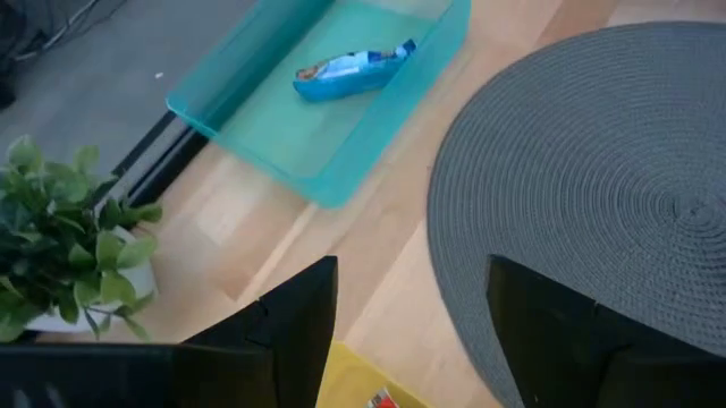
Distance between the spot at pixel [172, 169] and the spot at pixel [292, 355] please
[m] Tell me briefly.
About 0.358 m, straight-line.
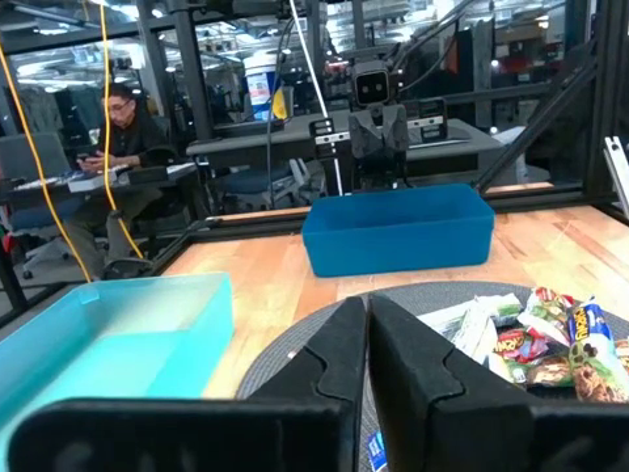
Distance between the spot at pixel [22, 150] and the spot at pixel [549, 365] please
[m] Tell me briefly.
About 4.209 m, straight-line.
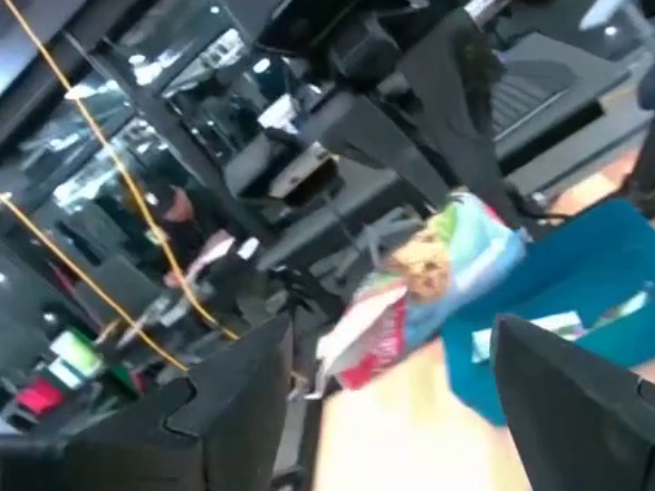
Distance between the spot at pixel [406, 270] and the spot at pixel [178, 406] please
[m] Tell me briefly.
About 0.089 m, straight-line.
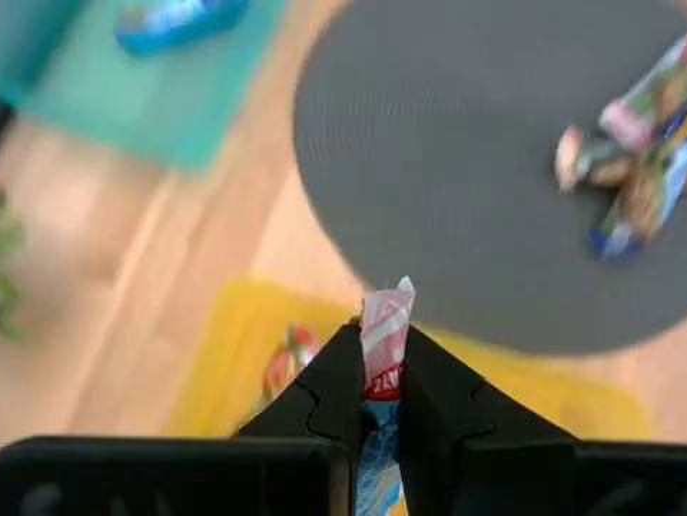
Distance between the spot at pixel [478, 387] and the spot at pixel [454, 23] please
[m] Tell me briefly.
About 0.421 m, straight-line.
